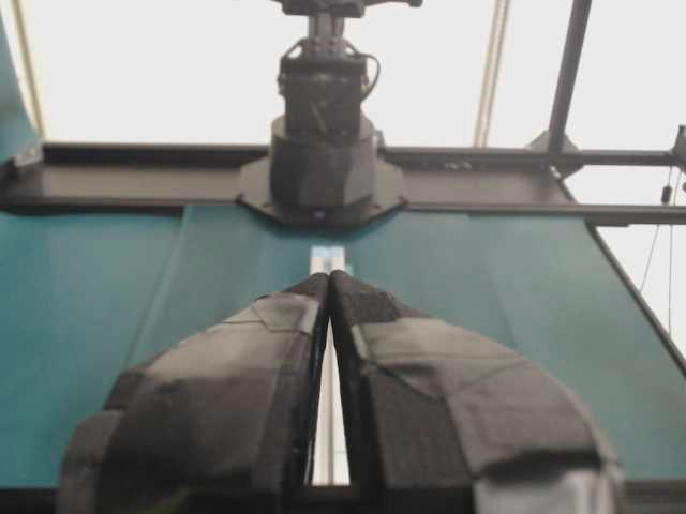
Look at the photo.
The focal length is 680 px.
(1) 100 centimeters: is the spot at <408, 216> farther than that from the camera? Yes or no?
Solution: no
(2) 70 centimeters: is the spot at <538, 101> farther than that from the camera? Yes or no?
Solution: yes
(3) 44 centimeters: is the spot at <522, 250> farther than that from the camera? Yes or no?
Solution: yes
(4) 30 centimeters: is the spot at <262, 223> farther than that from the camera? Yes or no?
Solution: yes
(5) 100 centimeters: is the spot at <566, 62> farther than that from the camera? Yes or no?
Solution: no
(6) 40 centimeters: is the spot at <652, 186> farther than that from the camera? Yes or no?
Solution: yes
